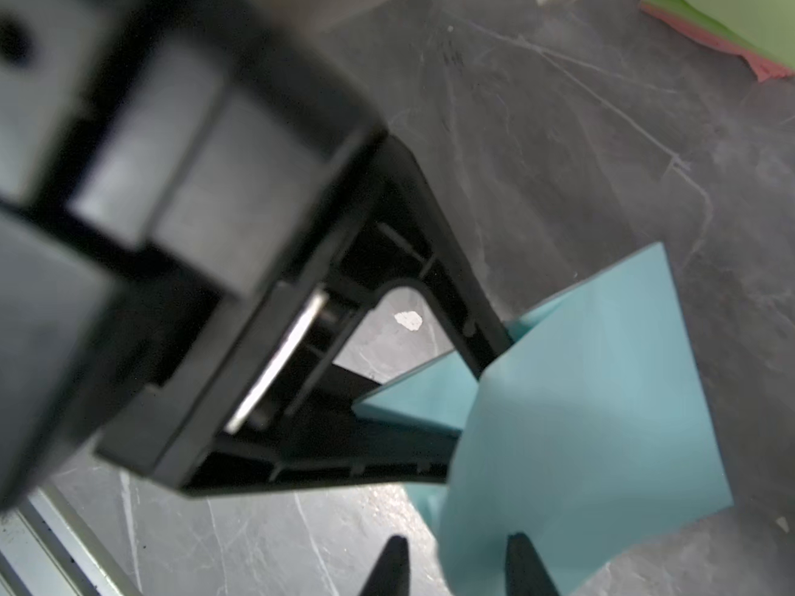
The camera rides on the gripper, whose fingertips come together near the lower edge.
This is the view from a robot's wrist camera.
Describe the move, relative to the hand, that would put the fingertips at the pale green page at 786,8. Answer in centimeters.

Right by 14.1 centimetres, up by 12.2 centimetres and forward by 14.8 centimetres.

